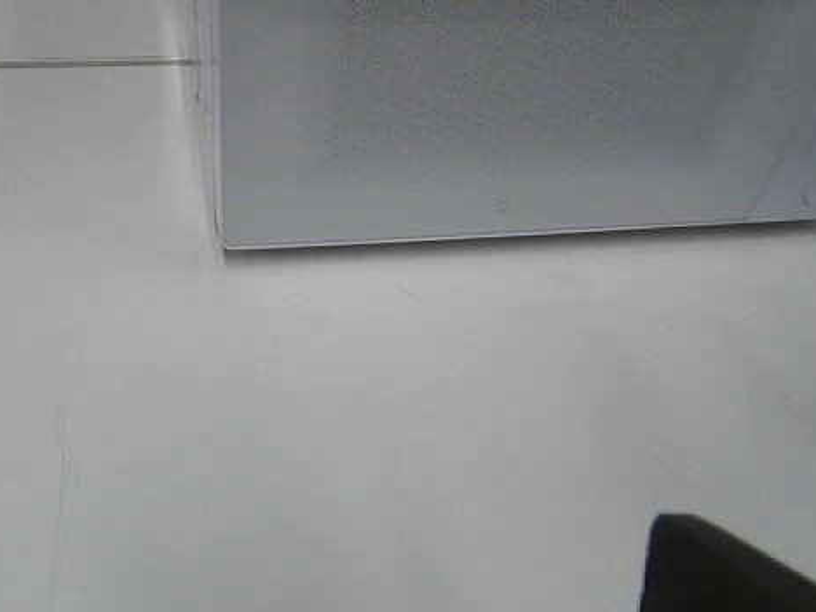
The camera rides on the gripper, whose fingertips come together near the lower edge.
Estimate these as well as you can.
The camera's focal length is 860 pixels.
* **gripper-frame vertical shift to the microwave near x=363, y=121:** Up by 3.8 centimetres.
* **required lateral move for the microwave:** Right.
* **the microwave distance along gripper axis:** 38.8 centimetres.
